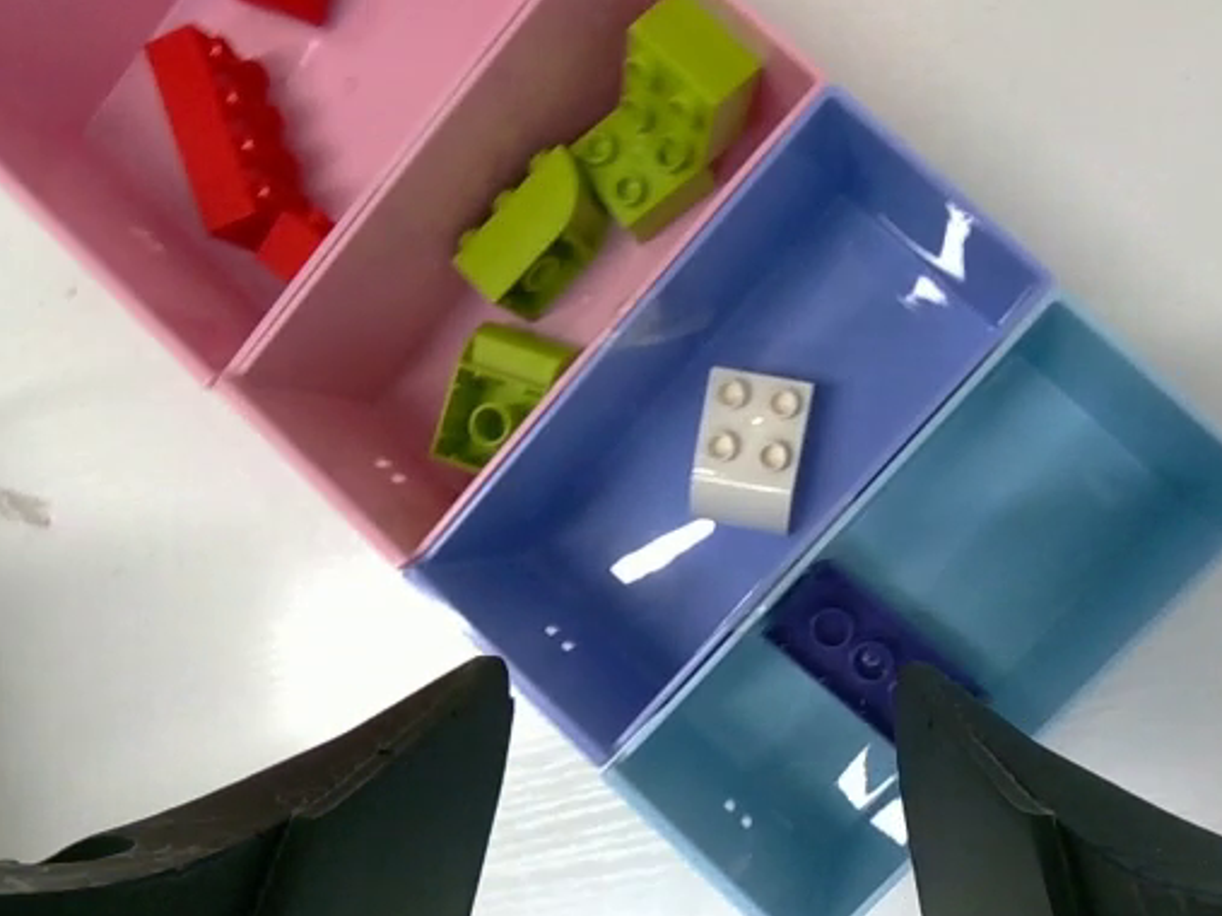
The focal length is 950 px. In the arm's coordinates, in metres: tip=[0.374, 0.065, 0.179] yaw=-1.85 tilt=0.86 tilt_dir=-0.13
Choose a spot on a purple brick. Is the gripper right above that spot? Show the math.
Purple brick: pixel (871, 659)
Spot straight below the gripper: (800, 614)
Gap right in the picture ≈ 0.022 m
Gap up in the picture ≈ -0.015 m
Picture right, in the arm's axes = (cos(yaw), sin(yaw)) = (cos(-1.85), sin(-1.85)) = (-0.276, -0.961)
Picture up, in the arm's axes = (-sin(yaw), cos(yaw)) = (0.961, -0.276)
Move = gap right * picture right + gap up * picture up = 0.022 * (-0.276, -0.961) + (-0.015) * (0.961, -0.276) = (-0.020, -0.017) m
Goal = tip + move = (0.374, 0.065) + (-0.020, -0.017) = (0.354, 0.048) m
Distance to move = sqrt((-0.020)^2 + (-0.017)^2) = 0.026 m
Lined up (within 0.02 m)? 0.026 >= 0.02, so no
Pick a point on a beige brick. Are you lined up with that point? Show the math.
Beige brick: pixel (750, 451)
Spot straight below the gripper: (800, 614)
Gap right in the picture ≈ -0.014 m
Gap up in the picture ≈ 0.050 m
Picture right, in the arm's axes = (cos(yaw), sin(yaw)) = (cos(-1.85), sin(-1.85)) = (-0.276, -0.961)
Picture up, in the arm's axes = (-sin(yaw), cos(yaw)) = (0.961, -0.276)
Move = gap right * picture right + gap up * picture up = -0.014 * (-0.276, -0.961) + 0.050 * (0.961, -0.276) = (0.052, 0.000) m
Goal = tip + move = (0.374, 0.065) + (0.052, 0.000) = (0.426, 0.065) m
Distance to move = sqrt(0.052^2 + 0.000^2) = 0.052 m
Lined up (within 0.02 m)? 0.052 >= 0.02, so no
